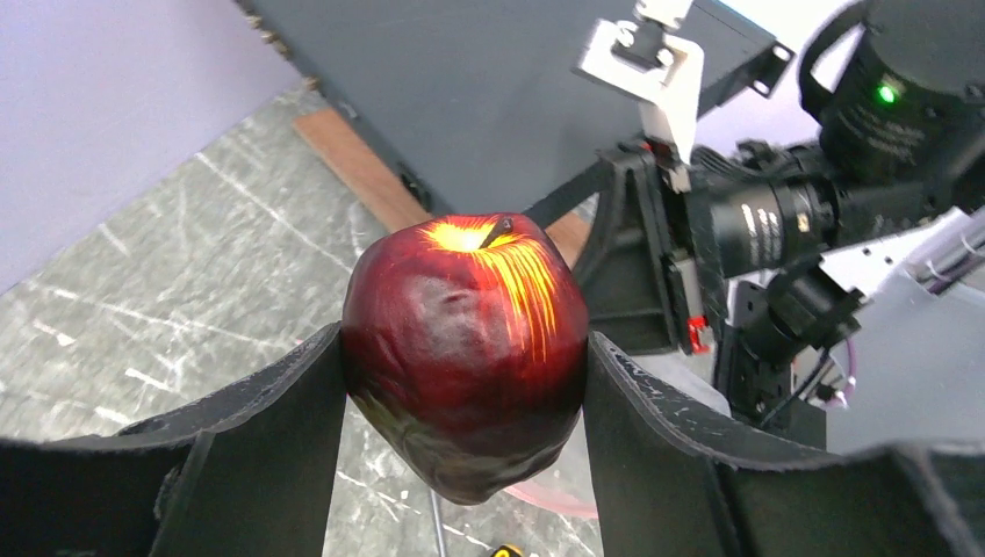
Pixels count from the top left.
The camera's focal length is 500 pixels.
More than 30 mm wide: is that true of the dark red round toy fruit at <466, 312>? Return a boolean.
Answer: True
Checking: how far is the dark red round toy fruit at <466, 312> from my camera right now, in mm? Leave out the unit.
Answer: 117
